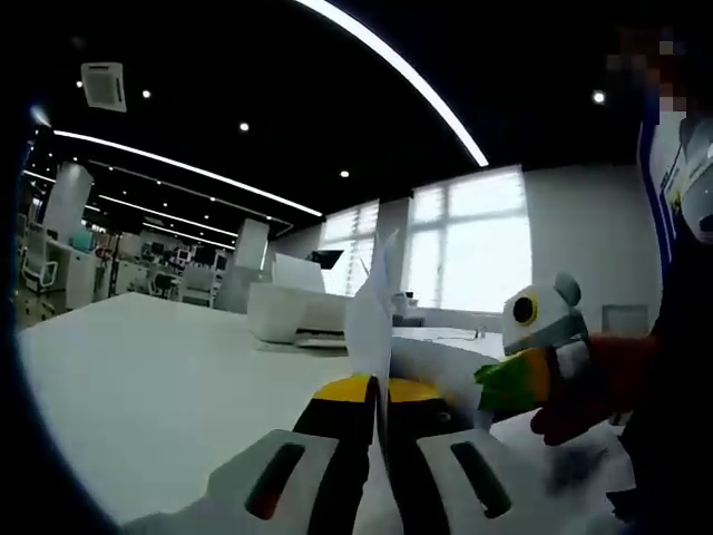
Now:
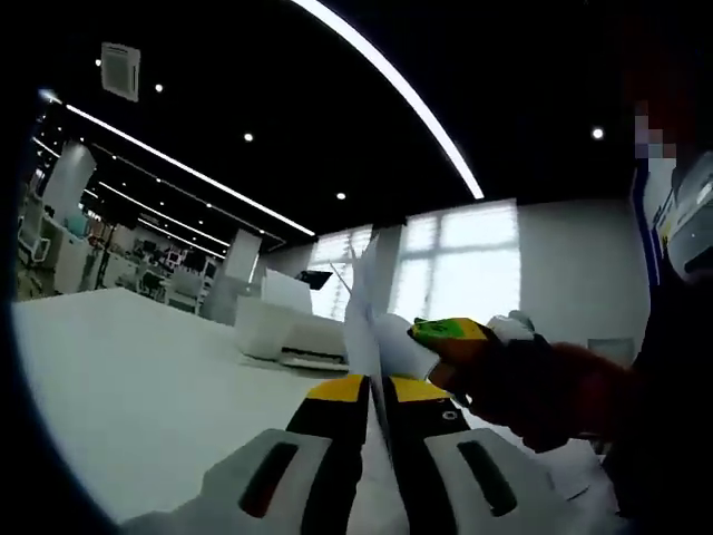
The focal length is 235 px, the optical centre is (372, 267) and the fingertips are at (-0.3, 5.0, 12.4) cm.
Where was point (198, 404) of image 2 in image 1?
[213, 395]
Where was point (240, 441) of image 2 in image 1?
[247, 442]
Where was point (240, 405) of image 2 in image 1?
[255, 392]
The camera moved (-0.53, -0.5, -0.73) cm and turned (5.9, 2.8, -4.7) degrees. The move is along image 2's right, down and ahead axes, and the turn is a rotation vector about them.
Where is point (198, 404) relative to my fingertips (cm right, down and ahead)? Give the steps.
In image 1: (213, 395)
Lens distortion: too large to triangulate
Depth: about 17.4 cm
Right of the camera: about -19.5 cm
Down from the camera: about 15.3 cm
Offset = (right, down, depth) - fingertips = (-19.5, 15.3, 17.4) - (-0.3, 5.0, 12.4) = (-19.2, 10.3, 5.0) cm
If I closed now, would that point be between the fingertips? no
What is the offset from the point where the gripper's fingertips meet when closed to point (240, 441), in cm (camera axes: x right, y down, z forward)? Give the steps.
In image 1: (247, 442)
Lens distortion: too large to triangulate
Depth: about 14.3 cm
Right of the camera: about -12.1 cm
Down from the camera: about 15.9 cm
Offset = (right, down, depth) - fingertips = (-12.1, 15.9, 14.3) - (-0.3, 5.0, 12.4) = (-11.8, 10.9, 1.9) cm
If I closed now, would that point be between the fingertips? no
